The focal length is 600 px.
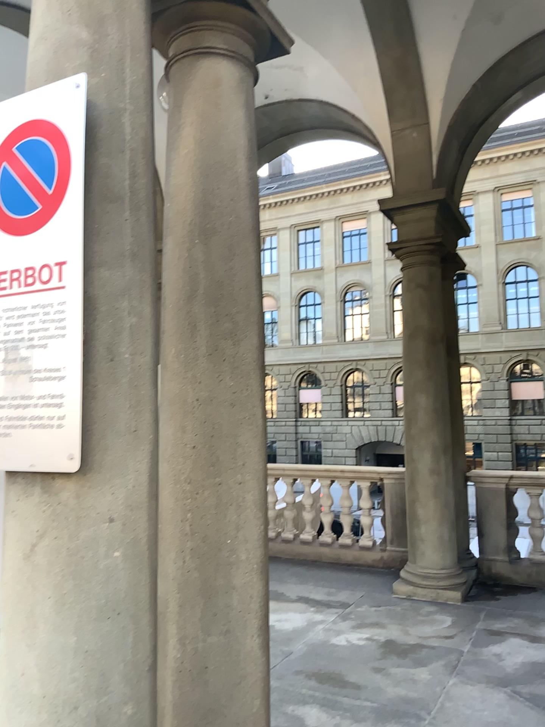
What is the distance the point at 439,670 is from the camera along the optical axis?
3.62 m

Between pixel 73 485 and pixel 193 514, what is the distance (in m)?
0.64

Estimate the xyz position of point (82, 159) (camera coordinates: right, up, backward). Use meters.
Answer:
(-0.50, 0.52, -1.58)

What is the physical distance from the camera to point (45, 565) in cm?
150

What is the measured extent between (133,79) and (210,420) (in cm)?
112

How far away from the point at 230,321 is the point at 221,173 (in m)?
0.56

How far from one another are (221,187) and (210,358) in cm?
65

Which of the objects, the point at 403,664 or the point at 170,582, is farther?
the point at 403,664

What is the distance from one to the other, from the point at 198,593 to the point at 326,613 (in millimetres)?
2920

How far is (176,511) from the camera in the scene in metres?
2.06

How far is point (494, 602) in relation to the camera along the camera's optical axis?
4.96m

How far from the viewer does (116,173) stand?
5.48 feet

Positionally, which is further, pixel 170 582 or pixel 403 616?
pixel 403 616

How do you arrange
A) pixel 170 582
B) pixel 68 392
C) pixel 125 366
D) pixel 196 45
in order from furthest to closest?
pixel 196 45 > pixel 170 582 > pixel 125 366 > pixel 68 392

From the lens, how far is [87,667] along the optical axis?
4.88 feet

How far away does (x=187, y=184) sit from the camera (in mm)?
2232

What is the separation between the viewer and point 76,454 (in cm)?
148

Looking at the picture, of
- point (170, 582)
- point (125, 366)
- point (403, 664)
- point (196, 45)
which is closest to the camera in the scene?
point (125, 366)

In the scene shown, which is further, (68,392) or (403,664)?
(403,664)

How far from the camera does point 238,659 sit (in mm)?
2088

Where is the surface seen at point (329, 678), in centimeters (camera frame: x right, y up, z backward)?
(34, -189, -352)

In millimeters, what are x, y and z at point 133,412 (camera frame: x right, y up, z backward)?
(-387, -158, -1693)

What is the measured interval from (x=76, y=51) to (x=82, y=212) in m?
0.50
